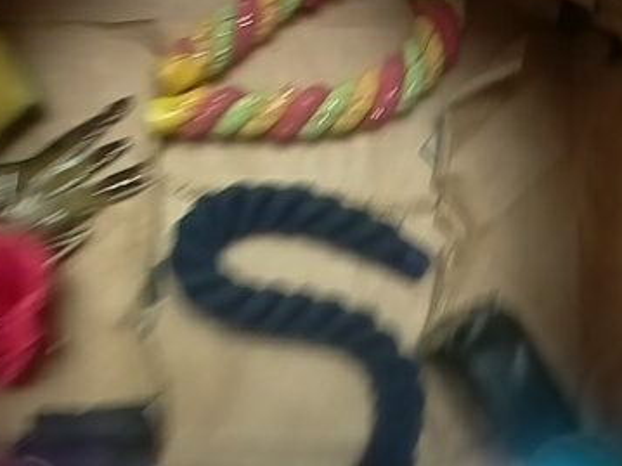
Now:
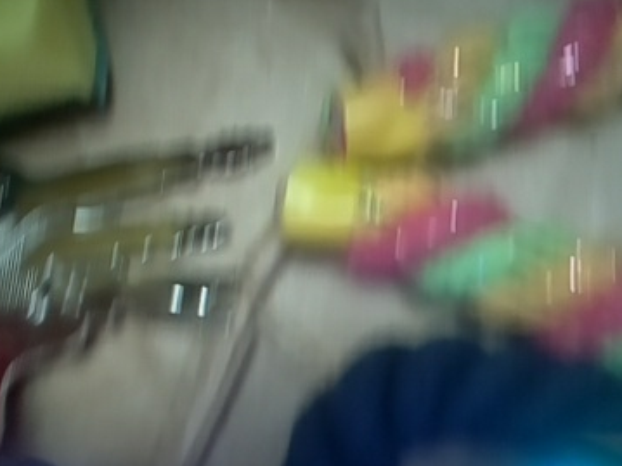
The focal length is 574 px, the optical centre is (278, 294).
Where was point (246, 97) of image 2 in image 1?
[114, 83]
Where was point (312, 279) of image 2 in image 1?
[176, 154]
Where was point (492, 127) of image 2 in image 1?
[226, 58]
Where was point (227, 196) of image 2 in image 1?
[122, 131]
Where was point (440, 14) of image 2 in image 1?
[187, 16]
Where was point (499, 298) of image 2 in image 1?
[248, 126]
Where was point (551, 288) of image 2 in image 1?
[268, 115]
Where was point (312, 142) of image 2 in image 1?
[150, 92]
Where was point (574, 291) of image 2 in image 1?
[279, 113]
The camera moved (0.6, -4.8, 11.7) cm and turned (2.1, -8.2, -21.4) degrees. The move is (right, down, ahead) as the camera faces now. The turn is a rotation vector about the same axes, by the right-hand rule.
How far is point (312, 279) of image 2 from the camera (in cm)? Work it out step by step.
Match in image 1: (176, 154)
Lens distortion: small
Corrected for the turn = (176, 154) rotated by (-2.1, 8.2, 21.4) degrees = (311, 165)
Shift in y = 165 - 279 = -114 px
Pixels from centre = 165 - 294 = -129 px
Depth = (focal length * move down - pixels from centre * move ahead) / shift = (574 * (-4.8) - (-129) * 11.7) / (-114) = (-2755.2 - (-1509.3)) / (-114) = -1245.9 / (-114) = 10.9 cm
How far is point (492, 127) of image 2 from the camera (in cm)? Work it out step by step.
Match in image 1: (226, 58)
Lens distortion: small
Corrected for the turn = (226, 58) rotated by (-2.1, 8.2, 21.4) degrees = (392, 93)
Shift in x = 392 - 492 = -100 px
Pixels from centre = 392 - 278 = 114 px
Depth = (focal length * move right - pixels from centre * move ahead) / shift = (574 * 0.6 - 114 * 11.7) / (-100) = (344.4 - 1333.8) / (-100) = -989.4 / (-100) = 9.9 cm
